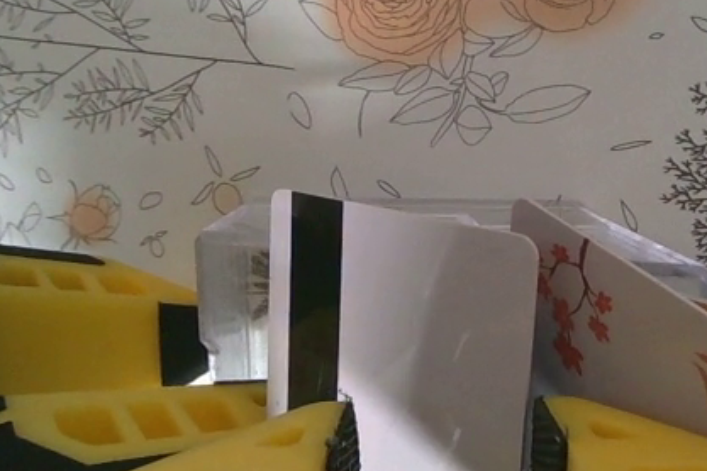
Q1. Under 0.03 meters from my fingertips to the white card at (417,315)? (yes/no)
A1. yes

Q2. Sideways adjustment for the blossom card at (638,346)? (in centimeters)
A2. 2.5 centimeters to the right

